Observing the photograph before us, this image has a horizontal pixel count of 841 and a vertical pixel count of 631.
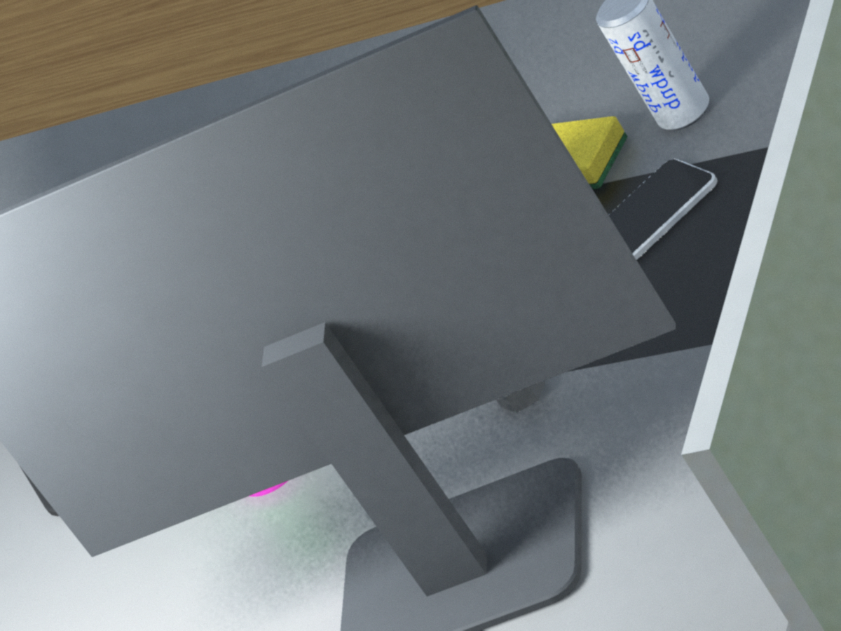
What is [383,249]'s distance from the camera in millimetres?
2689

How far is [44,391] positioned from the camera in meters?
2.790

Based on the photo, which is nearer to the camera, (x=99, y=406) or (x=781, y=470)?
(x=781, y=470)

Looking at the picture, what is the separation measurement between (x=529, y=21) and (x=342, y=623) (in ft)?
2.707

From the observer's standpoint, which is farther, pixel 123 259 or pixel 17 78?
pixel 17 78

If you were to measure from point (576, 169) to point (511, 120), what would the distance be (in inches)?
2.59

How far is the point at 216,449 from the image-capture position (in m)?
2.820

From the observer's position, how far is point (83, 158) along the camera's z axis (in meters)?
3.754

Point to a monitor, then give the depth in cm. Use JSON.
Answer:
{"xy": [324, 322], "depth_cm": 273.5}

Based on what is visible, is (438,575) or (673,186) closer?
(438,575)

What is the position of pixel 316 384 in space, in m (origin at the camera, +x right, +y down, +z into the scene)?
(-0.081, 0.054, 2.740)

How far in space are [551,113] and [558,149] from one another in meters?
0.726

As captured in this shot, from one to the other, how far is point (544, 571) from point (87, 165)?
1.087 metres

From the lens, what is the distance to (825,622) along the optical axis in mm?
2293

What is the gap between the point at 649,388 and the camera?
294.9cm

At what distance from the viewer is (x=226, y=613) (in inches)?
118.65

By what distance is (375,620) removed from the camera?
9.465ft

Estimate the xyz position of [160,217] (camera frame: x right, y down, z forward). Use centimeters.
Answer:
(-19.9, -7.5, 267.9)
